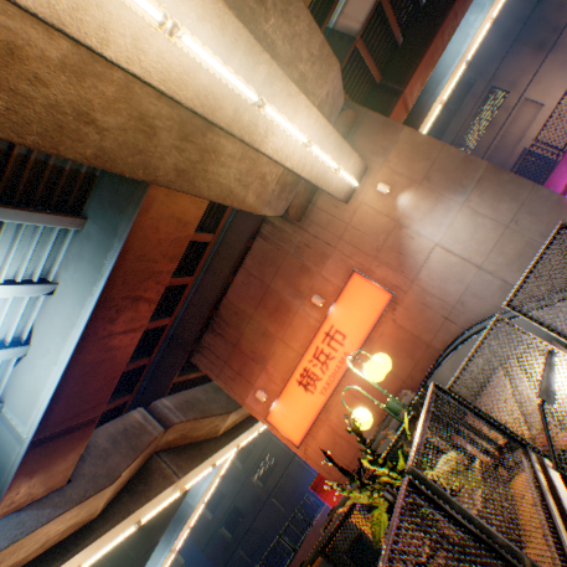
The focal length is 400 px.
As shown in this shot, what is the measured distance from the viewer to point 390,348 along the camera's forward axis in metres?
13.8

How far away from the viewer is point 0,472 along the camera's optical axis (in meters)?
10.3

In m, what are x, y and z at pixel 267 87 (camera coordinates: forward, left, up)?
(7.09, 0.29, 3.63)

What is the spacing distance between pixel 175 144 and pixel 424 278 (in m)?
9.49

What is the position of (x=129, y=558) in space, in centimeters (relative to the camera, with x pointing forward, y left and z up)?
(2361, 867, -1545)

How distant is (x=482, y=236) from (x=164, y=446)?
14.8 m

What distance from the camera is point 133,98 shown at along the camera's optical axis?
580cm

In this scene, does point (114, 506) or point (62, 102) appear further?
point (114, 506)

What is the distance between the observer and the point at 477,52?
34386 mm

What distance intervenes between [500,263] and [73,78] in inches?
481

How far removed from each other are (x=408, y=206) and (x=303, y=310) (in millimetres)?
5373

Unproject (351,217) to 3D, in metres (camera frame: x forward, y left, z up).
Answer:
(14.26, -2.49, 2.42)

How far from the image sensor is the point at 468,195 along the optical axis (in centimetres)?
1267

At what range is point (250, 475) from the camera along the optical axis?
44.6m

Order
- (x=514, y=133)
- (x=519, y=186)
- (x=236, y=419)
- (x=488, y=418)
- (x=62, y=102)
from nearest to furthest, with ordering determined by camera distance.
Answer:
1. (x=488, y=418)
2. (x=62, y=102)
3. (x=519, y=186)
4. (x=236, y=419)
5. (x=514, y=133)

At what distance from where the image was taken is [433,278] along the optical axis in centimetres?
1319

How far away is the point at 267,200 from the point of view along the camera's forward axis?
1082cm

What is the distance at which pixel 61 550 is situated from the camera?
12.0 metres

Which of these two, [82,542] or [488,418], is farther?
[82,542]

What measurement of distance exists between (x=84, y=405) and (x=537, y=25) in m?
42.9

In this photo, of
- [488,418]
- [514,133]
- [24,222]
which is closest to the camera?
[488,418]

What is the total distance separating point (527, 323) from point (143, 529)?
23469mm

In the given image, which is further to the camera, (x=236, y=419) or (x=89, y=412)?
(x=236, y=419)
